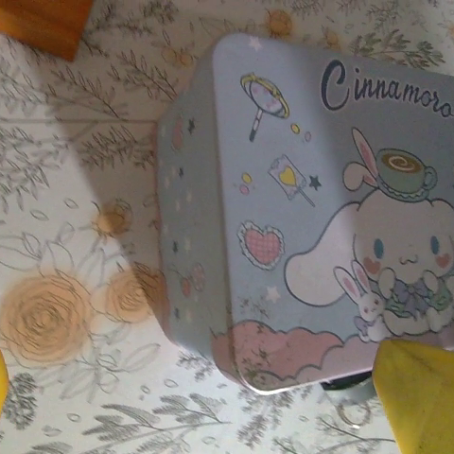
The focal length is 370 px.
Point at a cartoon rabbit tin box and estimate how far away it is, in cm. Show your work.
Position in the image: (318, 174)
Opposite edges: (319, 49), (319, 380)
Span in pixels = 380 - 49 = 331 px
Real span ≈ 12.9 cm
Depth = focal length × real span / span in pixels = 370 × 12.9 / 331 = 14.4 cm
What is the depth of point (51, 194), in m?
0.175
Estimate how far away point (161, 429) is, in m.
0.181
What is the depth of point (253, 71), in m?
0.135
